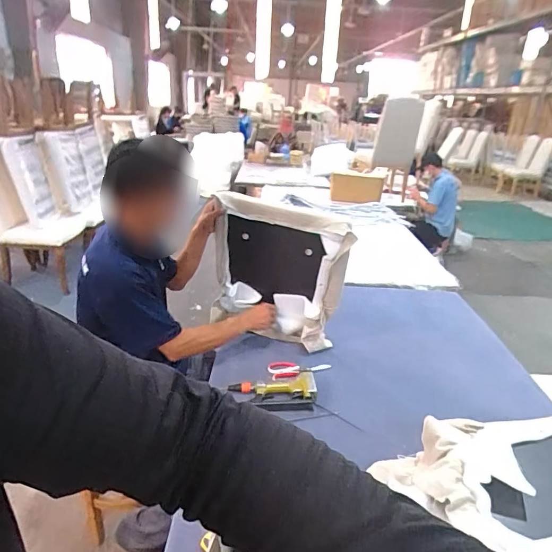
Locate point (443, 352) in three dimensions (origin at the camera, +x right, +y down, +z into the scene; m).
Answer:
(0.568, 0.259, 1.422)

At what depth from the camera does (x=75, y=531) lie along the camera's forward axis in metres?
1.49

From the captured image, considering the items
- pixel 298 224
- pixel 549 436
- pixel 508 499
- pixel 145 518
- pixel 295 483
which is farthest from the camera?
pixel 145 518

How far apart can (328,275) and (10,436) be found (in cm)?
111.4

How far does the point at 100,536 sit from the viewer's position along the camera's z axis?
4.891 feet

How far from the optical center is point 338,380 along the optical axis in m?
1.30

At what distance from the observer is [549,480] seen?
792mm

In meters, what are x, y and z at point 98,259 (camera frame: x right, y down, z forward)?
(-0.470, -0.044, 1.108)

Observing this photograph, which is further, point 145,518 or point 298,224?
point 145,518

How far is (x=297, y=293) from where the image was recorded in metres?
1.38

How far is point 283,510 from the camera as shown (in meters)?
0.30

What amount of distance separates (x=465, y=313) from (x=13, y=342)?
5.584 feet

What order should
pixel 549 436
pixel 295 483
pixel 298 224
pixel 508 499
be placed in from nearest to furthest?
pixel 295 483 → pixel 508 499 → pixel 549 436 → pixel 298 224

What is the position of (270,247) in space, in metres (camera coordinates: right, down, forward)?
(-0.016, -0.092, 1.358)

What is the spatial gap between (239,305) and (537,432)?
0.92m

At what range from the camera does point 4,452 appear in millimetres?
228

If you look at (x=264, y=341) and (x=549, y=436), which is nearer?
(x=549, y=436)

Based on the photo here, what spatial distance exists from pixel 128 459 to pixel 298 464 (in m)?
0.12

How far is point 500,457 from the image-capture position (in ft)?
2.65

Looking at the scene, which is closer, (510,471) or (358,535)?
(358,535)

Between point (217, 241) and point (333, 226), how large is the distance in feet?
1.41

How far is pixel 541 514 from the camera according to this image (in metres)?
0.71
